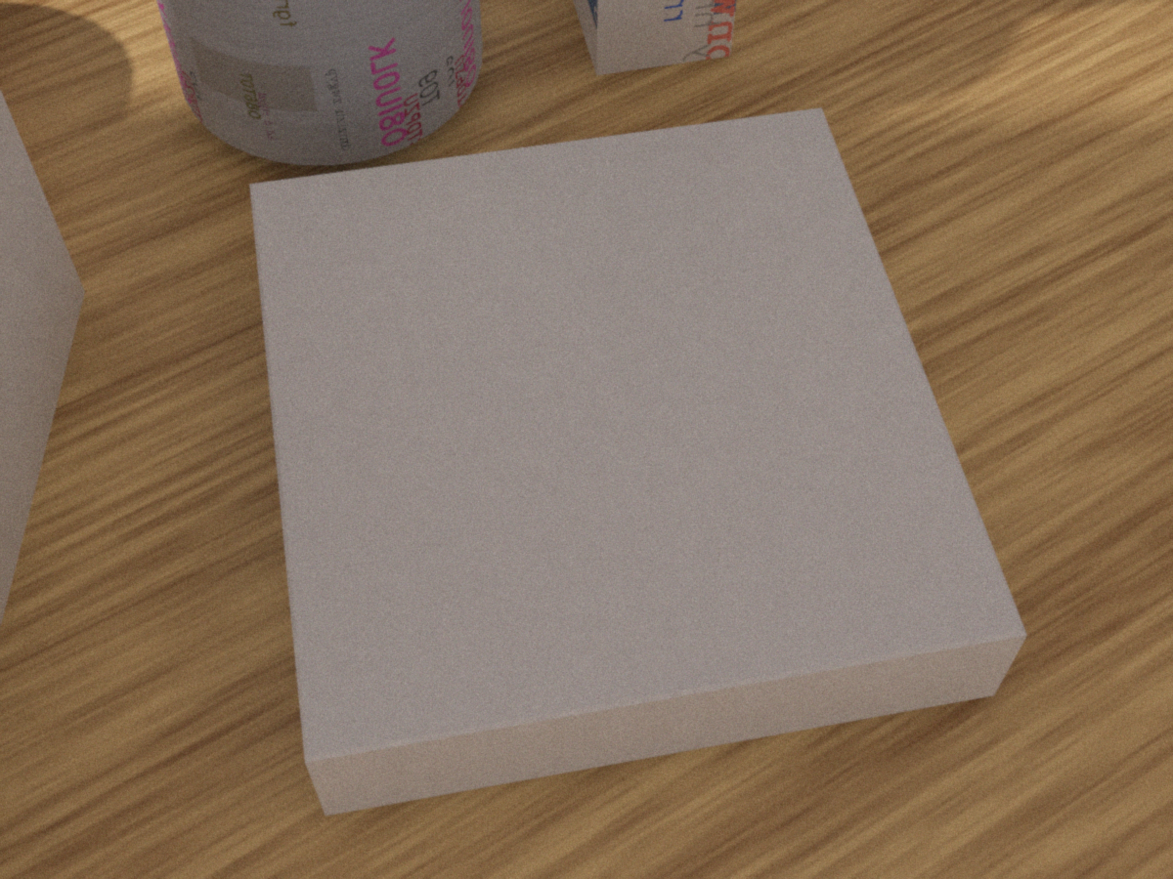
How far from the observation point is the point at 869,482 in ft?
0.973

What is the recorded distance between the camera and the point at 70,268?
347 mm

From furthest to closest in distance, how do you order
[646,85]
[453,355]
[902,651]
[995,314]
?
[646,85] → [995,314] → [453,355] → [902,651]

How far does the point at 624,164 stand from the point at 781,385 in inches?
2.68

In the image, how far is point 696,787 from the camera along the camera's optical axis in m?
0.291

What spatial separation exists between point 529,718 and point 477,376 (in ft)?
0.246

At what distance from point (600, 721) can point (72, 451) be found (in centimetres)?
13.7

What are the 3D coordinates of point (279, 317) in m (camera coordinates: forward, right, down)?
(0.318, -0.064, -0.025)

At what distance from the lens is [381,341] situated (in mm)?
315

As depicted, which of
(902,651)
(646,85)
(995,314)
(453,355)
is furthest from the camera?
(646,85)

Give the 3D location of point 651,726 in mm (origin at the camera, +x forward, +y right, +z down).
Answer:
(281, 12, 53)

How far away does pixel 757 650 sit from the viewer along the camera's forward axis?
10.89 inches

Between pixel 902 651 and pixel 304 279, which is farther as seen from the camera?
pixel 304 279

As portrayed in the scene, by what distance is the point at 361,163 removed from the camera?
0.381 meters

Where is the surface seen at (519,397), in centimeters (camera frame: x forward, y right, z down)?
(30.7, -1.3, -0.9)

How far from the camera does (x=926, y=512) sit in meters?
0.293

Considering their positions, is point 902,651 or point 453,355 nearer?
point 902,651

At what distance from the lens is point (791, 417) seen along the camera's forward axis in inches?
12.01

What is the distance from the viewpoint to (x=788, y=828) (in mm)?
287

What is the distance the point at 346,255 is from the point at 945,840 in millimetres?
170

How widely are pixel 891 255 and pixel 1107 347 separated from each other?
0.054 meters

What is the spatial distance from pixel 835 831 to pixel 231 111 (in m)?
0.215

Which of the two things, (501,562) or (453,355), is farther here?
(453,355)
